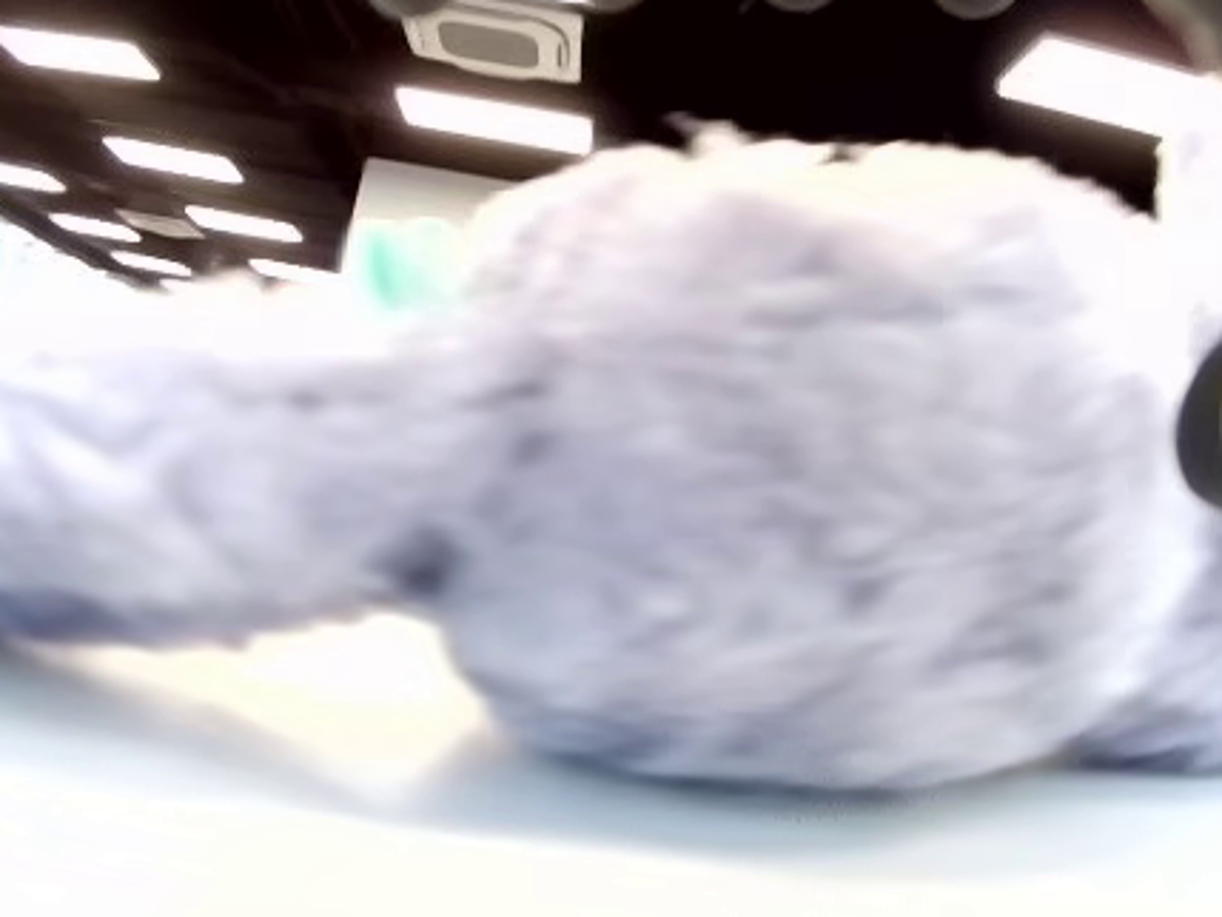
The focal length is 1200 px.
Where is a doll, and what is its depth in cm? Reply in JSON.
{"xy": [818, 454], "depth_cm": 11.6}
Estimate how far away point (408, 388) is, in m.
0.113
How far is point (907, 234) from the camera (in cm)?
12.0
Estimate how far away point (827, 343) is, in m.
0.117
